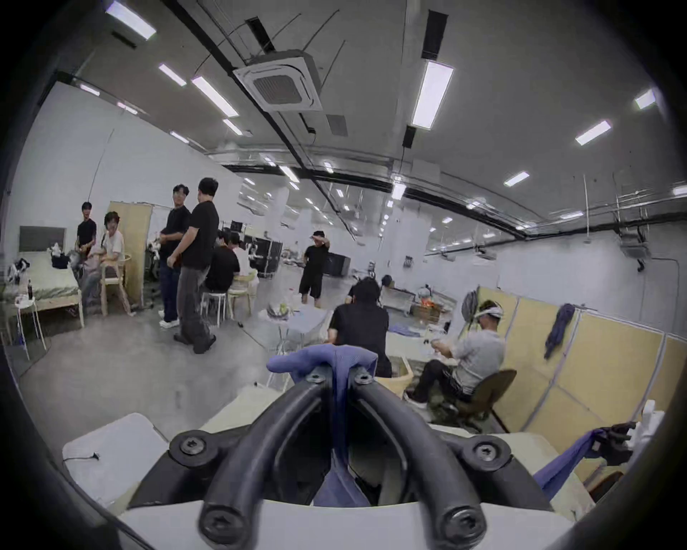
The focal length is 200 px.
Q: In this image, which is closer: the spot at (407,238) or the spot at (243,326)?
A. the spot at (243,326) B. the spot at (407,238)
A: A
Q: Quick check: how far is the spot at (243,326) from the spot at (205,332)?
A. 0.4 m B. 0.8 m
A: B
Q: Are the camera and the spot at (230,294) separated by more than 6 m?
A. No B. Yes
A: A
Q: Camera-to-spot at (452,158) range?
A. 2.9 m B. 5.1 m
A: B
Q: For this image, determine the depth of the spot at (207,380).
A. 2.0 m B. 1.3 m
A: B
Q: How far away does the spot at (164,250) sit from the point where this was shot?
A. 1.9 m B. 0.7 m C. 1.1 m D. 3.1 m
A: A
